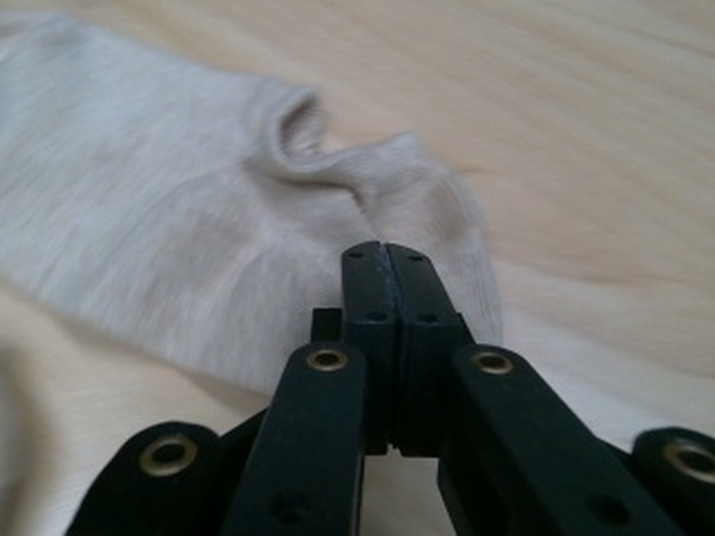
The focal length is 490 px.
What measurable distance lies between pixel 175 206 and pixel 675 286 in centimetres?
12.0

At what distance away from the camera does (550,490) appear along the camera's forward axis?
4.9 centimetres

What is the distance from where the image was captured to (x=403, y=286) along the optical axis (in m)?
0.084

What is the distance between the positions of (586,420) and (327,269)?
0.065 m

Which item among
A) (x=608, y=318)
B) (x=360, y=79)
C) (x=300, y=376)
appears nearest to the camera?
(x=300, y=376)

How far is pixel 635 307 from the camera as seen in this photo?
0.389ft

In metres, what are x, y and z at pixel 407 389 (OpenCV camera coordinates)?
(0.008, 0.019, 0.074)

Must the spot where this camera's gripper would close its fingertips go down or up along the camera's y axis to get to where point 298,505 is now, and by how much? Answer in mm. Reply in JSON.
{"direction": "down", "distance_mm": 17}

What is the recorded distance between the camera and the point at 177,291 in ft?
0.311

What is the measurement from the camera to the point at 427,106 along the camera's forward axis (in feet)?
0.471

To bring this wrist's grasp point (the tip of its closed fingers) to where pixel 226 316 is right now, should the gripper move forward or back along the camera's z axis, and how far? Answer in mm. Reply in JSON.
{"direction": "back", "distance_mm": 19}

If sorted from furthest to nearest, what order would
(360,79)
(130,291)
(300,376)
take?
1. (360,79)
2. (130,291)
3. (300,376)

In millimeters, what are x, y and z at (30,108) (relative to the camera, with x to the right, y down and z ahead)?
(-90, -44, 130)

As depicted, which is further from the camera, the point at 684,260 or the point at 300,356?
the point at 684,260

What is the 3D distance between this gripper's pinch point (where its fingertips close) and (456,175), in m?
0.042

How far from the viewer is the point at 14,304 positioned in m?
0.107

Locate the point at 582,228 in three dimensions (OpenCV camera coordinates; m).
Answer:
(0.058, -0.010, 0.128)

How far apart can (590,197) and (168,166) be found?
0.109 m

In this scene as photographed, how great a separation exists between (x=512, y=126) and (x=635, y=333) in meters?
0.066

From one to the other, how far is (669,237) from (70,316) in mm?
143

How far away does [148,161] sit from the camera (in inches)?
4.38

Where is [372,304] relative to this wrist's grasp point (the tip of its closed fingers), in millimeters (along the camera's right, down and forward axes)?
(-3, 0, -34)

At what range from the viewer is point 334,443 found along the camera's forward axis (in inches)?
2.11

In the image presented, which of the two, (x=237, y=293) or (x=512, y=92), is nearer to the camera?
(x=237, y=293)

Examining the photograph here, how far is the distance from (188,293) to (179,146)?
41 millimetres

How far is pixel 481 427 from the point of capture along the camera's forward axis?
0.061 meters
